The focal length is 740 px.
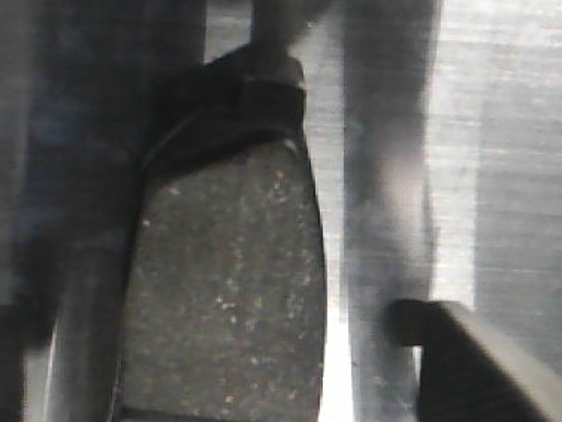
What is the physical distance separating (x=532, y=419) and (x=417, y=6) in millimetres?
68

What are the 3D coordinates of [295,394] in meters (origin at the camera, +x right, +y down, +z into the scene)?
(0.002, 0.031, 0.128)

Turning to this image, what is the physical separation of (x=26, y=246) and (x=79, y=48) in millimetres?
38

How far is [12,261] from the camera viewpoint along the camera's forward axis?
0.437 ft

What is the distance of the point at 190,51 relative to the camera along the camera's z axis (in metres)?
0.12

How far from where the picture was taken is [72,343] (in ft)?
0.46

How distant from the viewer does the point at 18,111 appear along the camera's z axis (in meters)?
0.12

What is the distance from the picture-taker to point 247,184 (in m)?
0.12

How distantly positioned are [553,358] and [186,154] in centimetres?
8.4

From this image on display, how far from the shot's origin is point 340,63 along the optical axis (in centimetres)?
12.7

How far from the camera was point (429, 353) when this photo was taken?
0.415 ft

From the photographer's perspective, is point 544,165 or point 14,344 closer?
point 14,344

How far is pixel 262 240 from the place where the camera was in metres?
0.12

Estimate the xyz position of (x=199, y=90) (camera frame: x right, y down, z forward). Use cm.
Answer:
(-1.4, -2.1, 12.4)

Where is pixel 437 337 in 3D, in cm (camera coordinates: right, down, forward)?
(2.5, 2.0, 12.3)

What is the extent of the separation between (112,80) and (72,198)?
0.02 meters

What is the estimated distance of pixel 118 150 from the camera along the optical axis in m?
0.13

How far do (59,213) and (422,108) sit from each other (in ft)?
0.22
